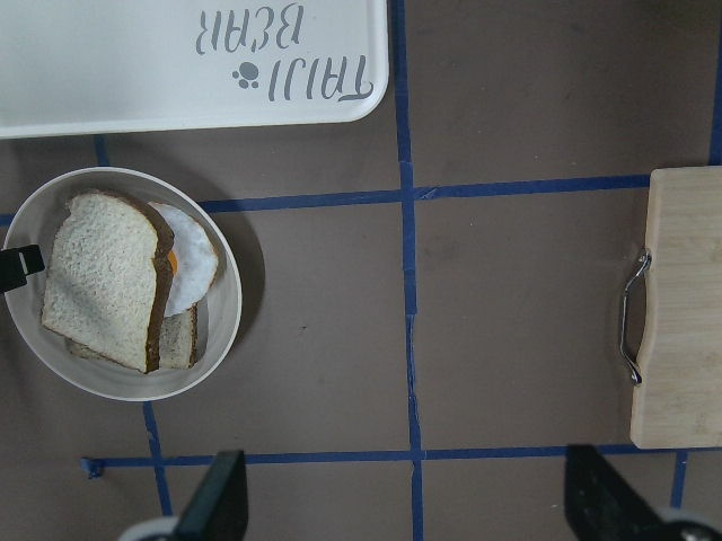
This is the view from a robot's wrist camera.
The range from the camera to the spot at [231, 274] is 43 centimetres.
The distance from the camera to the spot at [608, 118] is 40 centimetres.
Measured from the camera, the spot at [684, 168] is 39 centimetres away.
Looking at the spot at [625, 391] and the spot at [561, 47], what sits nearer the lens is the spot at [561, 47].
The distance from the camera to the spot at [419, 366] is 46 centimetres.
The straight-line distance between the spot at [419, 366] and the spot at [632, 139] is 25 centimetres.
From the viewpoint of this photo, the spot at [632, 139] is 40 centimetres away.
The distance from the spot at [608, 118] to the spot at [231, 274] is 32 centimetres.
